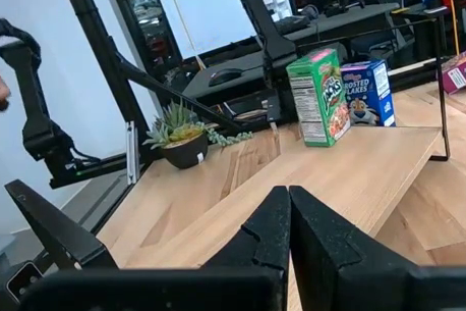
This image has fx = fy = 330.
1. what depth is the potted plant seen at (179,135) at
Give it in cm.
~67.7 centimeters
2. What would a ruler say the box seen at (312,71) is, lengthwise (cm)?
~12.8 centimeters
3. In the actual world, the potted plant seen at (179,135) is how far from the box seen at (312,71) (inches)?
~13.6 inches
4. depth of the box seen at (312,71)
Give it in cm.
~43.1 centimeters
